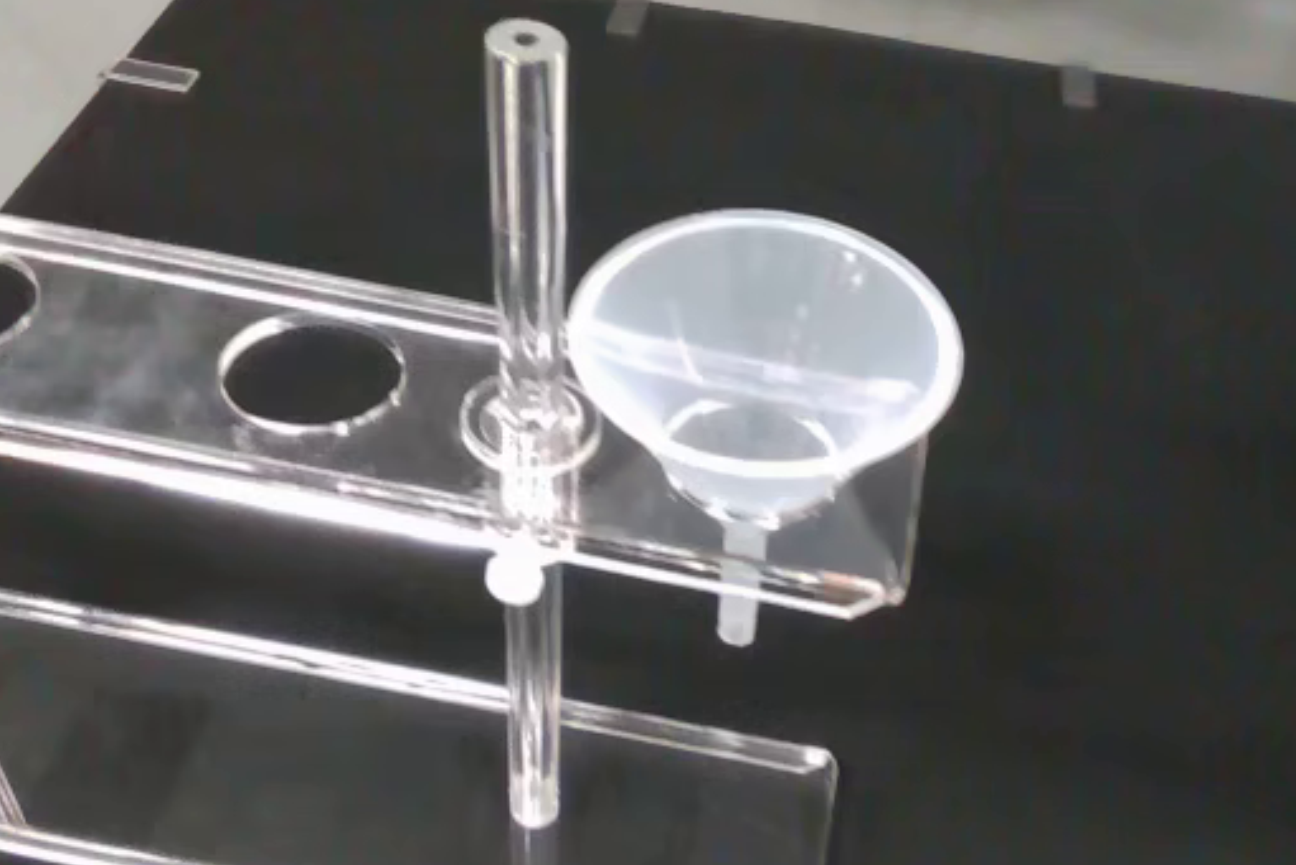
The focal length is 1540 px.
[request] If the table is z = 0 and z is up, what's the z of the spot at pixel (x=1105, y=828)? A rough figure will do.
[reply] 0.00 metres.
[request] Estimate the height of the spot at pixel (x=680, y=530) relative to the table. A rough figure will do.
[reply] 0.18 metres.
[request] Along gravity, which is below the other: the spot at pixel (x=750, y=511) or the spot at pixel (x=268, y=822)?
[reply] The spot at pixel (x=268, y=822).
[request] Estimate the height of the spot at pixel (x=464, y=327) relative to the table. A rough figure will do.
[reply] 0.18 metres.
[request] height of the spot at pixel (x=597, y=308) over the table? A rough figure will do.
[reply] 0.22 metres.
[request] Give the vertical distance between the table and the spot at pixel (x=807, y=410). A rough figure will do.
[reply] 0.19 metres.
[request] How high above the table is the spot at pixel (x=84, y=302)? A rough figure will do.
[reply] 0.18 metres.
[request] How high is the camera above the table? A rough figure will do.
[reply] 0.45 metres.
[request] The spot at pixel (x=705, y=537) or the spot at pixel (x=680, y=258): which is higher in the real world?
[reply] The spot at pixel (x=680, y=258).
